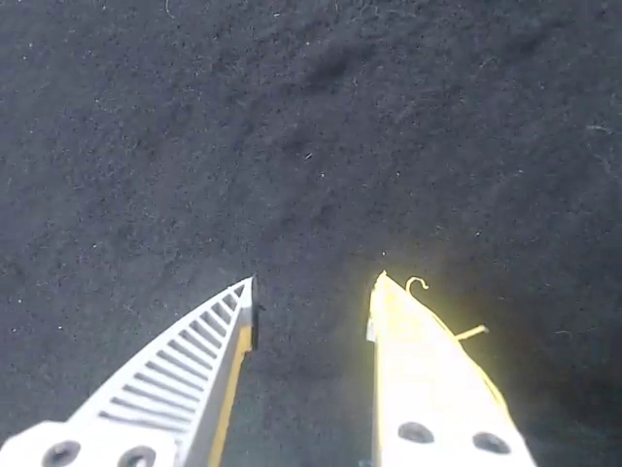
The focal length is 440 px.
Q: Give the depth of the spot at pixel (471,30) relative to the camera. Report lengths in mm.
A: 164
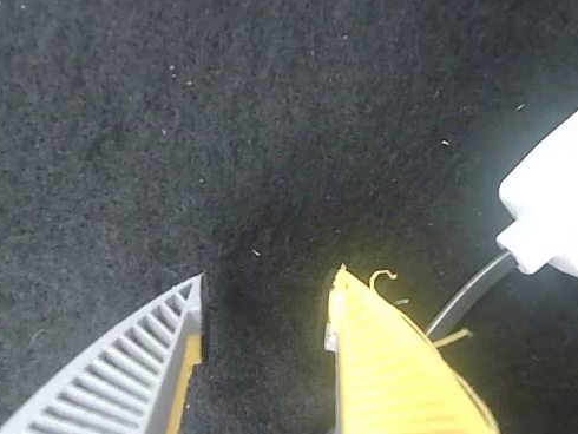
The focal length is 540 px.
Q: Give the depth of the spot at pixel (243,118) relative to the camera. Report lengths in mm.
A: 125
